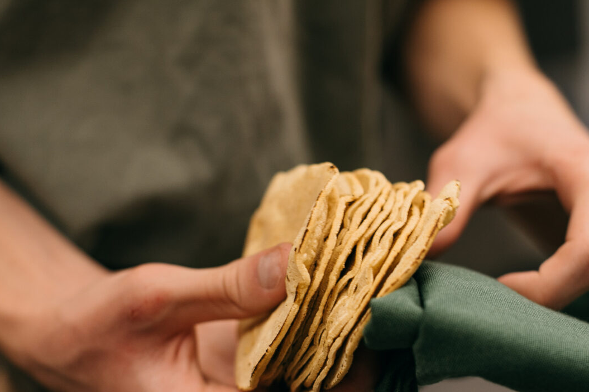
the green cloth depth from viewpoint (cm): 25
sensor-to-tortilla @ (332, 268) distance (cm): 28
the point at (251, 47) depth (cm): 41
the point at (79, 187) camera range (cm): 40
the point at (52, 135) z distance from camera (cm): 40
